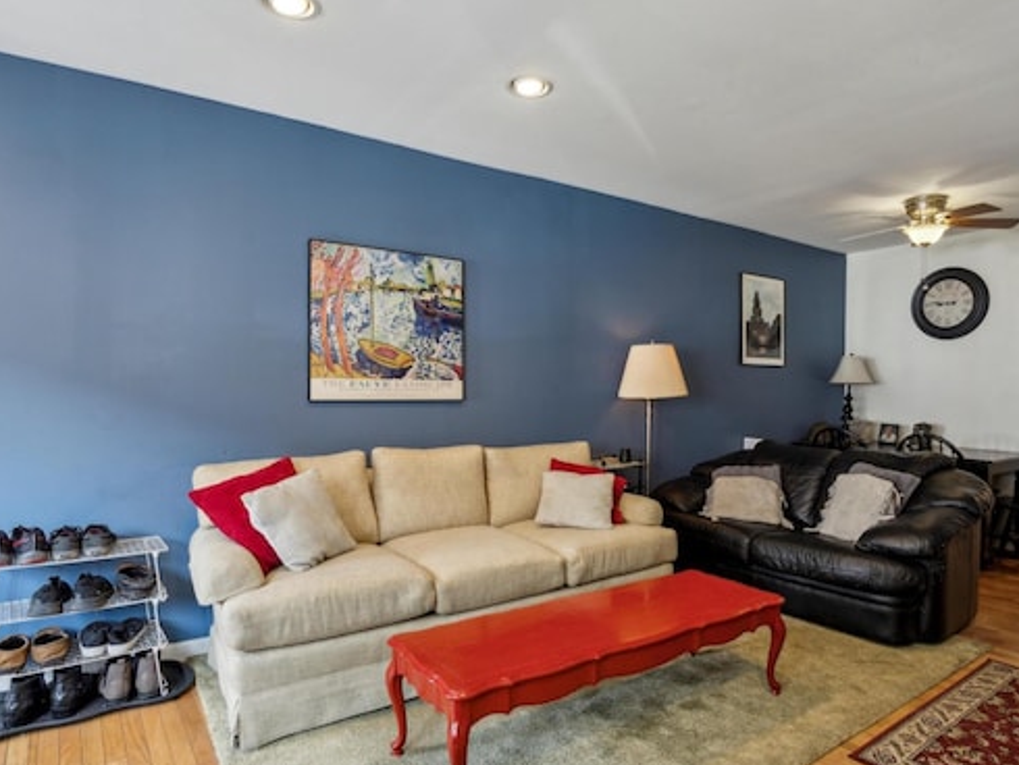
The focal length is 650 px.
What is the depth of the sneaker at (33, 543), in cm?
245.8
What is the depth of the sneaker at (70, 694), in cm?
247.8
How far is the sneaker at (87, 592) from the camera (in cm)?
251.6
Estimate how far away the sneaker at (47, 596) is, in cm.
246.4
